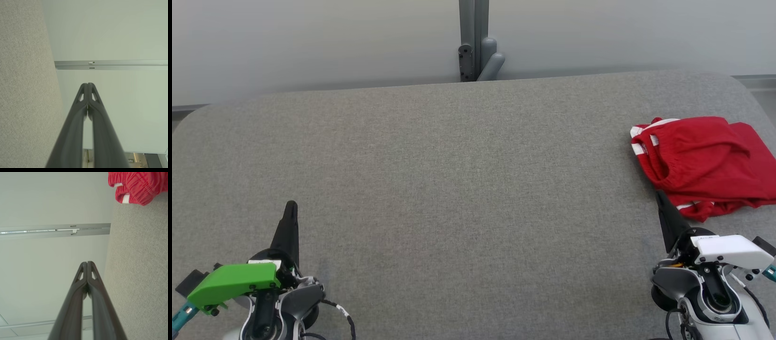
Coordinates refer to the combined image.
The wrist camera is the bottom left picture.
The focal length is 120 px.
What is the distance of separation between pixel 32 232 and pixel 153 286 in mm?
657

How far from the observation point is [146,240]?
0.19 metres

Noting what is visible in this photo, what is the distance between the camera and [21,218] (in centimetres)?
61.0

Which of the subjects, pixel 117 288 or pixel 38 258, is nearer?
pixel 117 288

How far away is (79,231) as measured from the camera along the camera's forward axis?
67.8 cm

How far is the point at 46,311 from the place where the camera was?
1.08 m

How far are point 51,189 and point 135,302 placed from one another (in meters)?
0.59

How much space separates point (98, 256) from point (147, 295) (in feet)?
1.96

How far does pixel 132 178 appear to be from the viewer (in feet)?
0.41

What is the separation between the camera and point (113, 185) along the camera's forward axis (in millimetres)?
188

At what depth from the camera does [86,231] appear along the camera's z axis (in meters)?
0.68

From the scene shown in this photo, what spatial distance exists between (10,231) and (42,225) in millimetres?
188

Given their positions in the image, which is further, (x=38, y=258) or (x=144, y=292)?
(x=38, y=258)

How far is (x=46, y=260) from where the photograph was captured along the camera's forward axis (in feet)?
2.51

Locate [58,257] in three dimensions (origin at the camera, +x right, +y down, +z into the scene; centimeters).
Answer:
(-17.0, 1.4, 76.4)

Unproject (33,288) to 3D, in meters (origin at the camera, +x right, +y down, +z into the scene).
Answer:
(-0.399, 0.257, 0.892)

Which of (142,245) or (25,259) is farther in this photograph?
(25,259)

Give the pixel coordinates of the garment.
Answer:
(144, 186)
